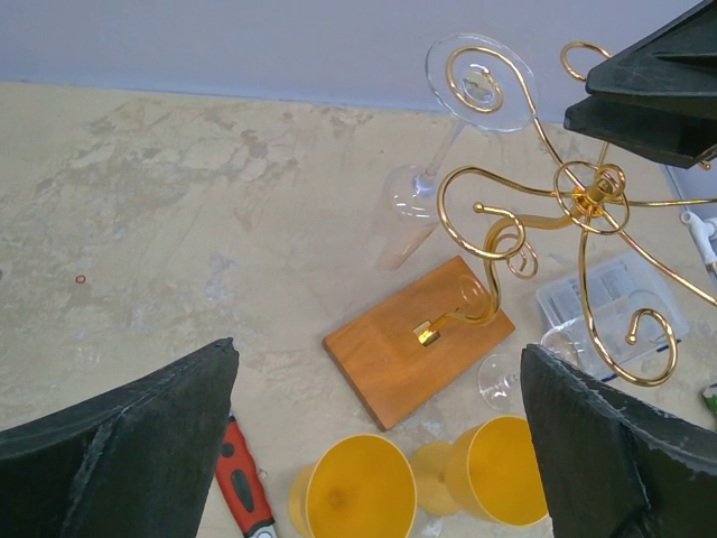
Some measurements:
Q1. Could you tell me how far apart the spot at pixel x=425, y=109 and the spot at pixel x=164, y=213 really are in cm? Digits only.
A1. 41.3

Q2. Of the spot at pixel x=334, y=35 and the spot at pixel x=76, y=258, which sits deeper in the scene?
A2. spot at pixel x=334, y=35

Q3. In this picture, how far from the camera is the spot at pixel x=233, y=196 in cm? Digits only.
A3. 60.9

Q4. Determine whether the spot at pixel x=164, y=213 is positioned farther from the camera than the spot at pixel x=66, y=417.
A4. Yes

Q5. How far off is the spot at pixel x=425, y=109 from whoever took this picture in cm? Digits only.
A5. 74.7

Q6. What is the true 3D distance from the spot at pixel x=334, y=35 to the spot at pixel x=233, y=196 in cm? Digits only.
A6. 24.2

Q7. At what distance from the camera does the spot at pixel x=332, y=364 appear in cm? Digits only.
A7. 54.4

